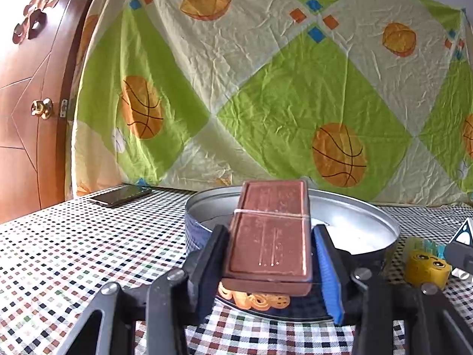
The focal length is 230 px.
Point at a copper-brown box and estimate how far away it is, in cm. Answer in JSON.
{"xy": [268, 255], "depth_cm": 10.5}
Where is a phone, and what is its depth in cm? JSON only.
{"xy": [124, 194], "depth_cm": 44.0}
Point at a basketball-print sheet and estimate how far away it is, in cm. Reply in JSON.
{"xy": [224, 64], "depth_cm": 50.9}
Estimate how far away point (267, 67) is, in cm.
51.7
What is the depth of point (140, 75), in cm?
49.2
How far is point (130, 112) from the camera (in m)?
0.49
